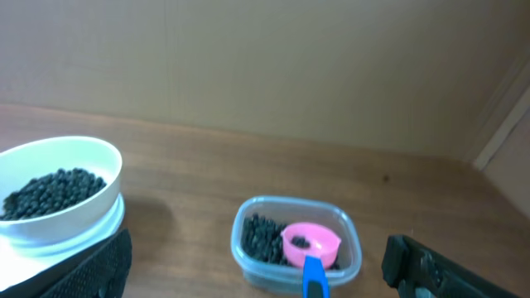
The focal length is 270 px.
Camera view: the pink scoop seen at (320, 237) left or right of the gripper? right
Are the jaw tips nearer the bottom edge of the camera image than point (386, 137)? yes
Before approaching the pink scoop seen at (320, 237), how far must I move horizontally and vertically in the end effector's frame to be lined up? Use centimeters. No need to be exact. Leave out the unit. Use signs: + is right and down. (8, 20)
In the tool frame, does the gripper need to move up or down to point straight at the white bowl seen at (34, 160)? down
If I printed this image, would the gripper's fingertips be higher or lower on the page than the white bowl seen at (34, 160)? lower
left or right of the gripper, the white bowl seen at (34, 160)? left
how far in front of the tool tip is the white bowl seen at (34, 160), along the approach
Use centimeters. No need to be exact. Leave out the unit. 27
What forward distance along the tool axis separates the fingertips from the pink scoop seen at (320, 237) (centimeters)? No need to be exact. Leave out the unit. 22
